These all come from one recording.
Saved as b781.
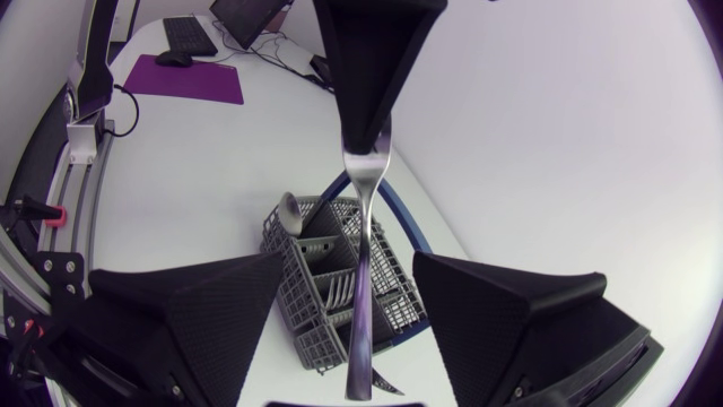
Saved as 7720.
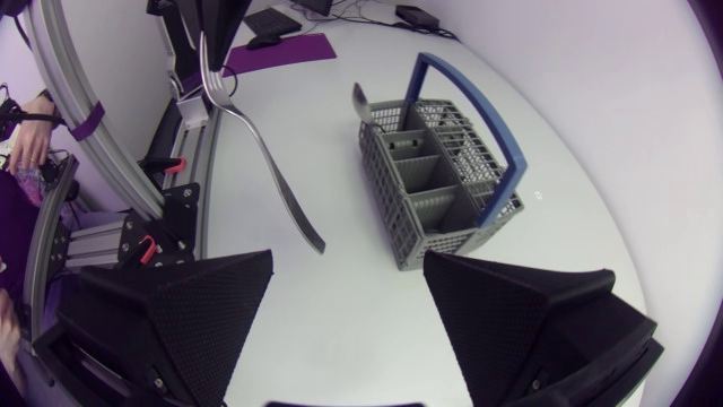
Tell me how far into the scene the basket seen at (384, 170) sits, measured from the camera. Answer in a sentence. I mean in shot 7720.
The distance from the camera to the basket seen at (384, 170) comes out to 31.9 cm.
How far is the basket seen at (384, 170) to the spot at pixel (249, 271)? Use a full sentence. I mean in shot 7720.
The real-world distance between the basket seen at (384, 170) and the spot at pixel (249, 271) is approximately 25.6 cm.
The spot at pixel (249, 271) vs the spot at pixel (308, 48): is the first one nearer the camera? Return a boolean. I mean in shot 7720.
true
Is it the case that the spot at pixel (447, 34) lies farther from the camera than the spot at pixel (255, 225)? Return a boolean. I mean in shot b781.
true
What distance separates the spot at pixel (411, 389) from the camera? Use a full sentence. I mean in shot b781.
The spot at pixel (411, 389) has a depth from the camera of 33.4 cm.
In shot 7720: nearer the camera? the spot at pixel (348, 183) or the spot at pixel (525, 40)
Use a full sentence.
Between the spot at pixel (348, 183) and the spot at pixel (525, 40), the one more in the foreground is the spot at pixel (348, 183).
